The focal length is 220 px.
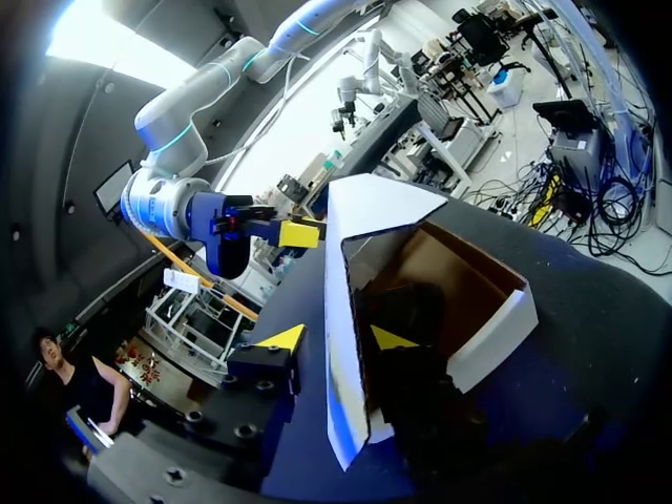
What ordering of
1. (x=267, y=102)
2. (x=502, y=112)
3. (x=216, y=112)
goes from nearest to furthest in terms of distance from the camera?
(x=502, y=112), (x=216, y=112), (x=267, y=102)

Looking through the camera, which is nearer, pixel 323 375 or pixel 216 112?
pixel 323 375

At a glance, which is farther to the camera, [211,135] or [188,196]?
[211,135]

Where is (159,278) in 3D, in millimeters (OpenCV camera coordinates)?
(-3717, 669, 3478)

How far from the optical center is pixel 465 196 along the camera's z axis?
4.633 feet

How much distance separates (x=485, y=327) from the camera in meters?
0.088

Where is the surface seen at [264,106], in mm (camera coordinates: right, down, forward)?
(-1551, -2950, 3812)

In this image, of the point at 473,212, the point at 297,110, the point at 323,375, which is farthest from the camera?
the point at 297,110

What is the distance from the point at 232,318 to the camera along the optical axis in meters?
3.306

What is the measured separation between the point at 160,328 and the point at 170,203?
3.473 meters

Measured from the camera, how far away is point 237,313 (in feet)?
11.362

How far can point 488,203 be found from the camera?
1161mm

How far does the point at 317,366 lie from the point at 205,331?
319.0cm

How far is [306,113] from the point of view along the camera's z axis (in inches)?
164.44

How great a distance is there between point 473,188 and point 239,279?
403.6 cm

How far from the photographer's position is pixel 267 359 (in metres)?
0.074

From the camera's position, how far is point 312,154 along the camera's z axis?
4.506 metres

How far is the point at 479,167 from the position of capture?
1.427 m

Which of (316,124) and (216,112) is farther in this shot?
(316,124)

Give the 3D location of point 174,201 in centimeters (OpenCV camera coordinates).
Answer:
(-22.3, -6.2, 23.9)

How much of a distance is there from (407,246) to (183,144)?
0.397 m

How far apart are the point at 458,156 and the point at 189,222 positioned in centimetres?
173.8

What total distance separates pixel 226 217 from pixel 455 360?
0.240 meters
